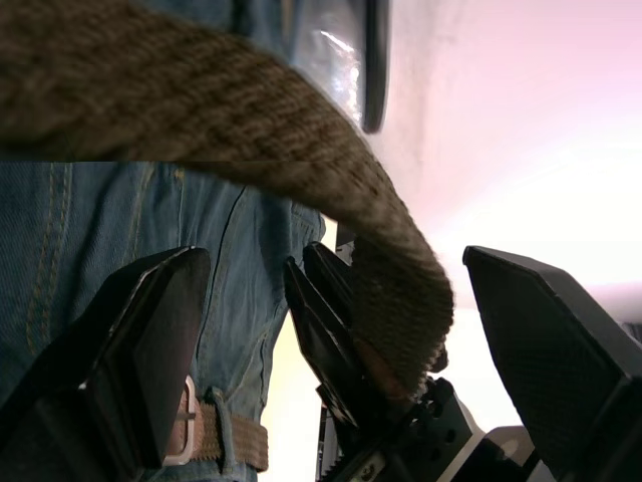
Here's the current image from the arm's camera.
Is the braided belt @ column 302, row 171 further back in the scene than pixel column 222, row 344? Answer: Nope.
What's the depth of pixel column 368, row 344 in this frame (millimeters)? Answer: 128 millimeters.
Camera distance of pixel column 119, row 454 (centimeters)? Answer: 6 centimeters.
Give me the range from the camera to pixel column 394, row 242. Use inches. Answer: 3 inches.
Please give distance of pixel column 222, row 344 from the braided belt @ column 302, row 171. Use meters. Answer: 0.27 meters.
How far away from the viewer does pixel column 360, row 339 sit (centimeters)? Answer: 13 centimeters.
